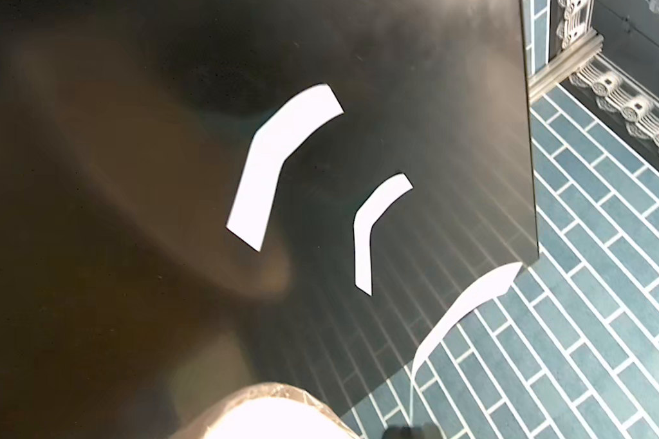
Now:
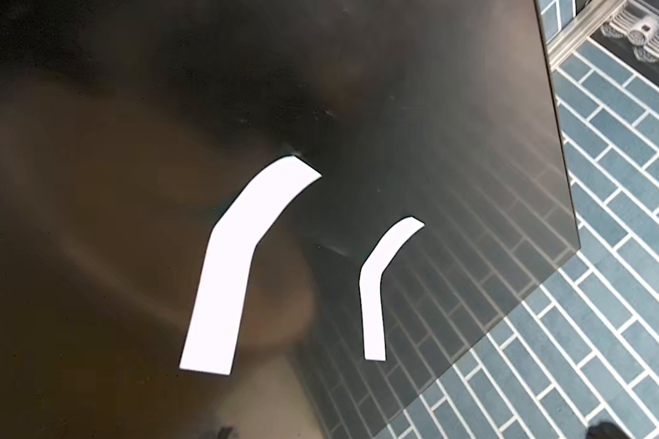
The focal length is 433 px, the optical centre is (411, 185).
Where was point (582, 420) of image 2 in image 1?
[528, 435]
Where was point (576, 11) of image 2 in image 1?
[549, 59]
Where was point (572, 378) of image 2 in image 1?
[521, 393]
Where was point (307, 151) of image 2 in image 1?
[338, 85]
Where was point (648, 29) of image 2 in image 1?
[610, 83]
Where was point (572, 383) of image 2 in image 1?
[521, 398]
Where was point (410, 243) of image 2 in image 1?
[399, 202]
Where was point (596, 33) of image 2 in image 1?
[564, 81]
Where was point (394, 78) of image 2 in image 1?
[411, 40]
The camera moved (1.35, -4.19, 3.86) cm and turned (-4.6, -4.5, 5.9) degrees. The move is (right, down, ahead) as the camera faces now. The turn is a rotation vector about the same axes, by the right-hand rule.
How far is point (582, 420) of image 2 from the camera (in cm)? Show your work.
In image 1: (528, 435)
Lens distortion: small, but non-square pixels can throw off triangulation
Depth ~ 65.4 cm
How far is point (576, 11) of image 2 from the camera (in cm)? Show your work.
In image 1: (549, 59)
Lens distortion: small, but non-square pixels can throw off triangulation
Depth ~ 77.2 cm
